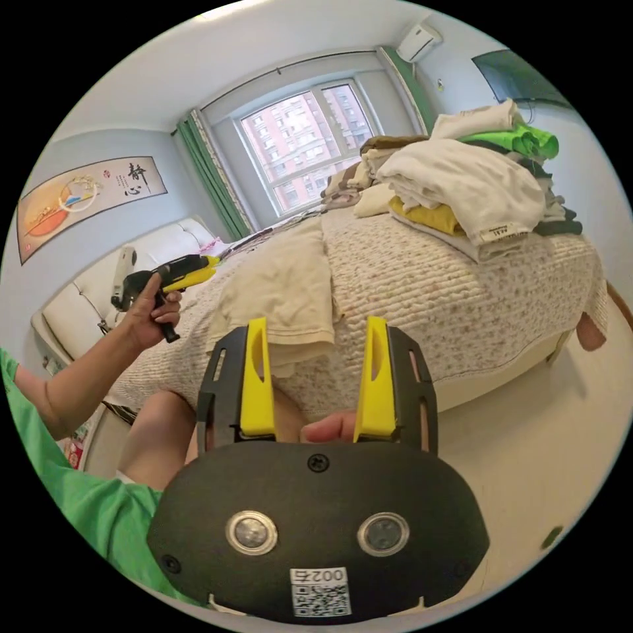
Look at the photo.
Q: How much distance lies between the surface at <223, 393> and the surface at <369, 173>, point to point?
A: 113.1 centimetres
Q: Between the surface at <356, 171> and the surface at <251, 213>, which is further from where the shot was taken?
A: The surface at <251, 213>
Q: What's the range from the camera to the surface at <223, 393>?
A: 6.7 centimetres
Q: Estimate depth: the surface at <206, 202>.
A: 217.9 centimetres
